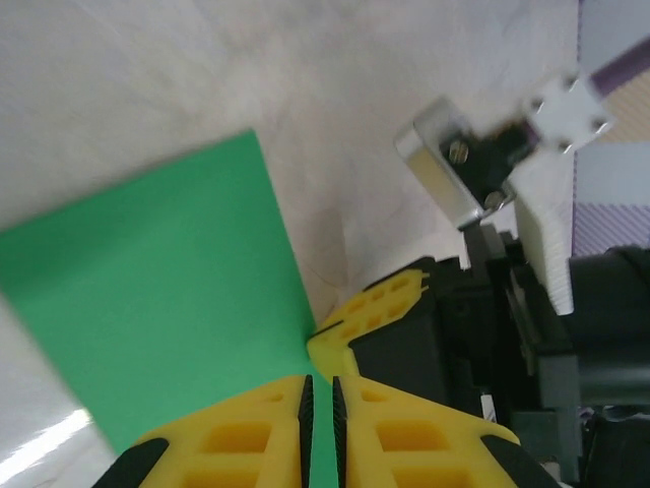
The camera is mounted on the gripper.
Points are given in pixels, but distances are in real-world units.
(1) What distance is there between the spot at pixel (221, 159) and the spot at pixel (517, 345)?
Solution: 12.6 centimeters
(2) in the picture how much farther away the spot at pixel (336, 371) is than the spot at pixel (575, 312)
Solution: 3.5 centimeters
(3) Check: the spot at pixel (517, 345) nearer than 6 centimeters to camera? (Y/N)
Solution: N
(4) Which is the closer of the two, the spot at pixel (288, 25) or the spot at pixel (647, 316)?
Solution: The spot at pixel (647, 316)
(5) What is the distance between the camera and the spot at pixel (176, 102)?
Solution: 13.1 centimeters
(6) Let me know the depth of the spot at pixel (221, 159).
Solution: 14.6 centimeters
(7) What's the straight distance from the spot at pixel (575, 312) over to the spot at pixel (336, 371)?
Solution: 9.4 centimeters
